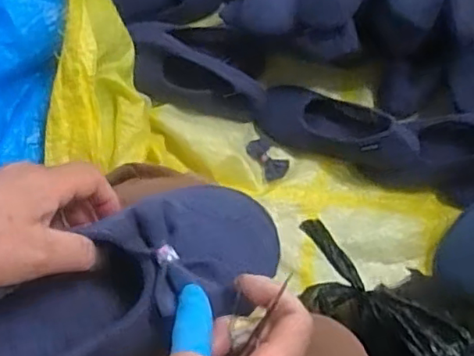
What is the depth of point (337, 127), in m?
0.84
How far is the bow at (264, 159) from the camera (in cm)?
92.0
